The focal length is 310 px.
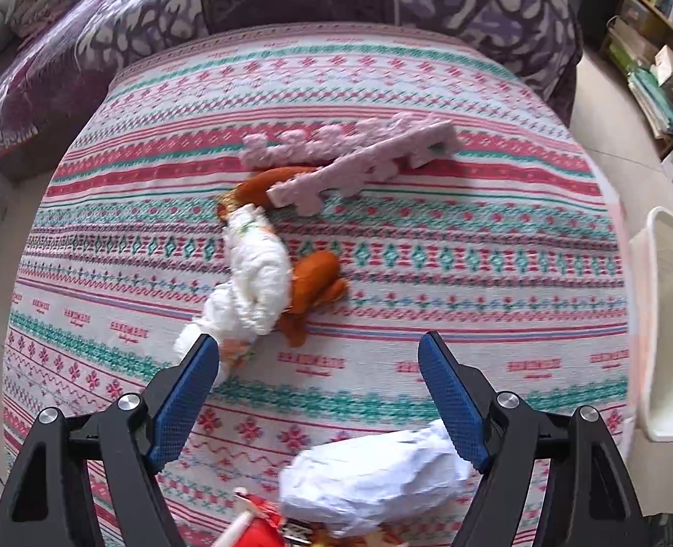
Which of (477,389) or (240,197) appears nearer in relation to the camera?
(477,389)

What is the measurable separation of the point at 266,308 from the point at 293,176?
3.66 inches

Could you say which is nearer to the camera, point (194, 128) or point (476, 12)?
point (194, 128)

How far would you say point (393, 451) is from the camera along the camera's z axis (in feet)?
0.418

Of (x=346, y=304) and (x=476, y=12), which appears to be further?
(x=476, y=12)

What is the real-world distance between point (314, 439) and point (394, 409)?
0.050 m

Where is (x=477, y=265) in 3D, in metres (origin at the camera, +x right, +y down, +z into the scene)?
(0.090, -0.004, 0.185)

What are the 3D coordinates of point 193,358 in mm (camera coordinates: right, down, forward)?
(-49, 30, 96)

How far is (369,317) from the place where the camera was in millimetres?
183

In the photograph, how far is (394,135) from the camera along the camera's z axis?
20.1cm

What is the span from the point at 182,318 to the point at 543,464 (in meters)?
0.265

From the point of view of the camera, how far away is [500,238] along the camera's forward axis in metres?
0.187

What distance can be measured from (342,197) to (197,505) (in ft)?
0.781

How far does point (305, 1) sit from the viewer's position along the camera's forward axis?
282 millimetres

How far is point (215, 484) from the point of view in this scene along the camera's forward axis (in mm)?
157

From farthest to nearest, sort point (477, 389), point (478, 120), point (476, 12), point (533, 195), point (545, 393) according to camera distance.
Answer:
1. point (476, 12)
2. point (478, 120)
3. point (533, 195)
4. point (545, 393)
5. point (477, 389)

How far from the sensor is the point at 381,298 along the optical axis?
18.5 cm

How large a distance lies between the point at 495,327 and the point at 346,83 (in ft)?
0.732

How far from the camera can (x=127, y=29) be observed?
29.0 centimetres

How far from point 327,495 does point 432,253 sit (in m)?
0.149

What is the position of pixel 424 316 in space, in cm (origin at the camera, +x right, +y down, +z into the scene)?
(5.2, 2.6, 18.0)

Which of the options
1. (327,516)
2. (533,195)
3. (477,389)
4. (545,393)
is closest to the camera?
(477,389)

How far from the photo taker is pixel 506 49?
28.8 cm
